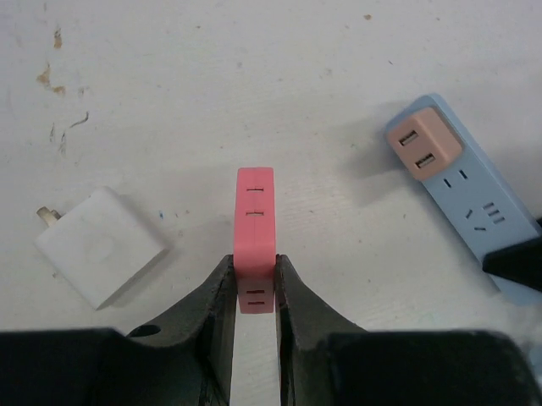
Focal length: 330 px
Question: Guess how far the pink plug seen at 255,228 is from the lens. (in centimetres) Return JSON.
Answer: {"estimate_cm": 13.6}

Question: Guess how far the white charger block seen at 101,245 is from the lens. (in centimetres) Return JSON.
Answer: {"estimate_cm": 19.5}

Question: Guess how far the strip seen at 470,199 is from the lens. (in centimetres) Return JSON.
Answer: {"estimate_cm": 24.1}

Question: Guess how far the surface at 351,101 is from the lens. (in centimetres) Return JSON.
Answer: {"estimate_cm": 27.6}

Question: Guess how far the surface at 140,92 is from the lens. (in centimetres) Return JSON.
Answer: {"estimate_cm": 24.7}

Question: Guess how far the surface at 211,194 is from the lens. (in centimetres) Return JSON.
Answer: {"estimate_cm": 24.3}

